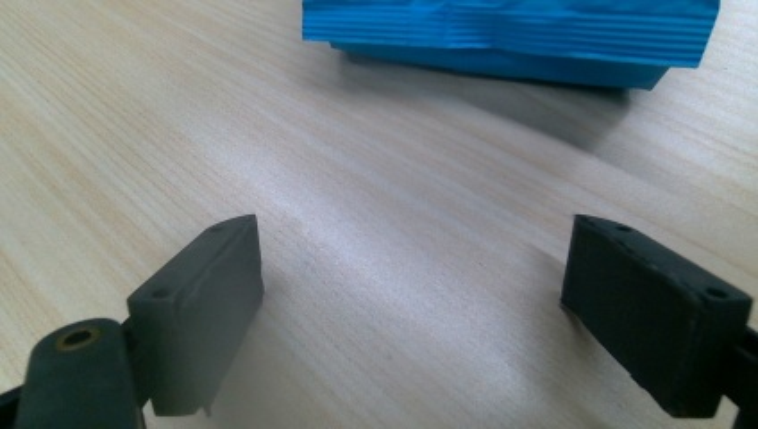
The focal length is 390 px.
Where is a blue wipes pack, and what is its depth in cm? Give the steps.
Position in the image: (585, 42)
Opposite edges: (331, 44), (705, 44)
Apparent size = 705 - 331 = 374 px
Actual size: about 10.3 cm
Distance from the camera = focal length * actual size / apparent size = 390 * 10.3 / 374 = 10.7 cm
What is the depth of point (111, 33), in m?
0.155
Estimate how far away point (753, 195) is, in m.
0.116
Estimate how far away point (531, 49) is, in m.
0.112
